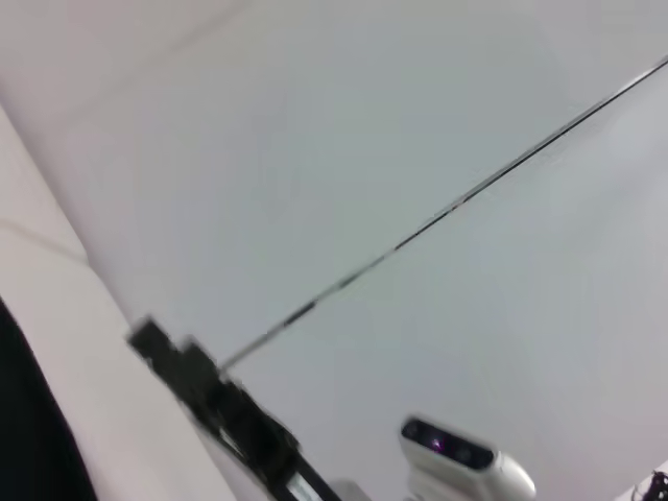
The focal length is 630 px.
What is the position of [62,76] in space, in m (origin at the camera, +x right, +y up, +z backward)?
(-0.345, 0.233, -0.838)

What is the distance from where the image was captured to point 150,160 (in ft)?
2.67

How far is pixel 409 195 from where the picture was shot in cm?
77.6

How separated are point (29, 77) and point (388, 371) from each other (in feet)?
1.97

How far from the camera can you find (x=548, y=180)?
76.3 centimetres

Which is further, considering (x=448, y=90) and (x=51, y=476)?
(x=448, y=90)

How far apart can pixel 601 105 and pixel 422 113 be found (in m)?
0.21

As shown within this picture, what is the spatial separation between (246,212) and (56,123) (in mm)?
278

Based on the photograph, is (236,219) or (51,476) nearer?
(51,476)

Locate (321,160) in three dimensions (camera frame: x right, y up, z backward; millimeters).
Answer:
(-6, 118, -793)

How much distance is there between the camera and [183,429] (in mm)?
712

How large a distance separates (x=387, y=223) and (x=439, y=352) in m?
0.17

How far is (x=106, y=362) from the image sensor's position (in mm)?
623

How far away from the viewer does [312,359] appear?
75.8 centimetres

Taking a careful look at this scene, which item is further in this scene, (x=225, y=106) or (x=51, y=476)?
(x=225, y=106)

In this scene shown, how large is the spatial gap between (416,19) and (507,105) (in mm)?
161

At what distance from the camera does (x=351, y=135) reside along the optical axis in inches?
31.29

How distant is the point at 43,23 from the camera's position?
850 millimetres

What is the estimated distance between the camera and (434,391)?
740 mm

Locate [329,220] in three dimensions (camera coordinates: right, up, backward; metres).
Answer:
(0.003, 0.042, -0.781)

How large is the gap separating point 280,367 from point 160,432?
0.17 meters
